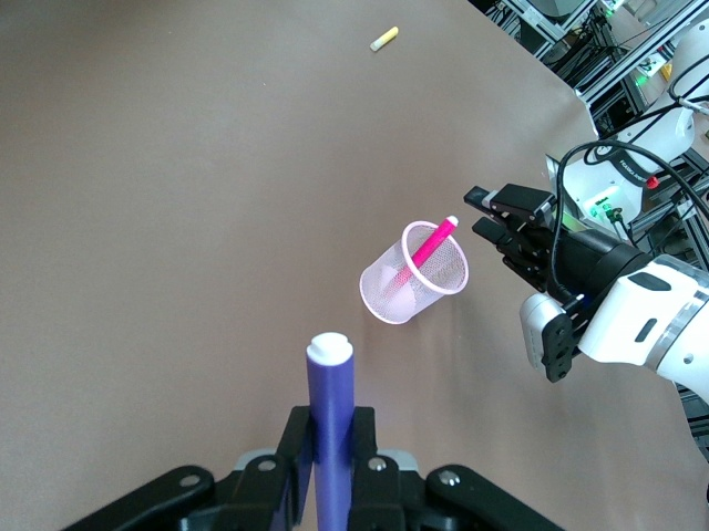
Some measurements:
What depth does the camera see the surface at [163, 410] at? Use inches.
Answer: 13.4 inches
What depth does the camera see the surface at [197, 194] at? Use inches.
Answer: 18.1 inches
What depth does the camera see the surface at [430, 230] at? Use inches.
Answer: 19.6 inches
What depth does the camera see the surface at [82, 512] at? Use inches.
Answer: 11.3 inches
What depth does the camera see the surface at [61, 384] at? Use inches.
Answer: 12.4 inches
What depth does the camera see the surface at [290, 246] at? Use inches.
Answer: 19.3 inches
